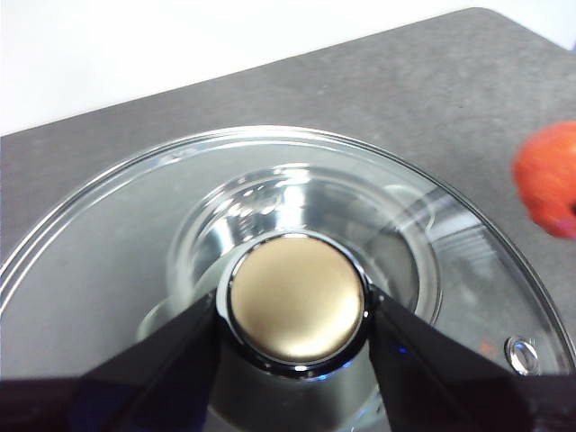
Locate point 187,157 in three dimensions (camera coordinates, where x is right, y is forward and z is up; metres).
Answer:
(-0.053, 0.204, 0.030)

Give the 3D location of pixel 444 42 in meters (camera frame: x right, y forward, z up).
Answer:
(0.331, 0.910, 0.385)

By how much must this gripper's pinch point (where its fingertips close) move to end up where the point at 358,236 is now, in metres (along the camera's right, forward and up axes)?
(0.032, 0.071, 0.017)

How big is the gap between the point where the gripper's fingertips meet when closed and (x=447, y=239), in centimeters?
10.0

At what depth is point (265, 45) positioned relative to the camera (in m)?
0.808

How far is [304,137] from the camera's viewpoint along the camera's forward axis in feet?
0.696

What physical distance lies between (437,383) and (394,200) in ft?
0.437

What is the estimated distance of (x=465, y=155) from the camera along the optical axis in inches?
26.27

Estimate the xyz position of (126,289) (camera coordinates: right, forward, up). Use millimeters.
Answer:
(-79, 192, -34)

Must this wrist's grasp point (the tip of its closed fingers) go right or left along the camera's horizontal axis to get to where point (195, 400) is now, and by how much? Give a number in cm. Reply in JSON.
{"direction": "left", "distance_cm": 2.4}

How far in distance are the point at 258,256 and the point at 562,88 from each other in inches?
35.68

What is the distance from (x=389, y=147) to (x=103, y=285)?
564 millimetres

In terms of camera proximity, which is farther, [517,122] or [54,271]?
[517,122]

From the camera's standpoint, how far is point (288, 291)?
0.352 feet

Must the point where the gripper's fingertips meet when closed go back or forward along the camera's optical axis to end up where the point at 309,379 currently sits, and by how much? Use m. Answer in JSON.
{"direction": "back", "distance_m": 0.030}

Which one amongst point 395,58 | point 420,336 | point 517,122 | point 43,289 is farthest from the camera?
point 395,58

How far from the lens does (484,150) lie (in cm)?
67.5

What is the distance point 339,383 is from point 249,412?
26 mm

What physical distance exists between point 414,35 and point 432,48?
6.4 centimetres

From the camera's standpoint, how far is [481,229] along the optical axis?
19.3cm

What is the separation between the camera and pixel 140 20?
25.60 inches

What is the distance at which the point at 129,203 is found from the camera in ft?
0.638

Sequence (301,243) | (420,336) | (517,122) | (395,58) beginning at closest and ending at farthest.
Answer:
(420,336), (301,243), (517,122), (395,58)

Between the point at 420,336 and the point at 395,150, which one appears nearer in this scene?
the point at 420,336

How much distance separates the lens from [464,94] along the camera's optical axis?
30.62 inches

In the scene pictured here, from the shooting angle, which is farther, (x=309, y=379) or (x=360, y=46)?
(x=360, y=46)

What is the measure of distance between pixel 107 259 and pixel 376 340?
5.33 inches
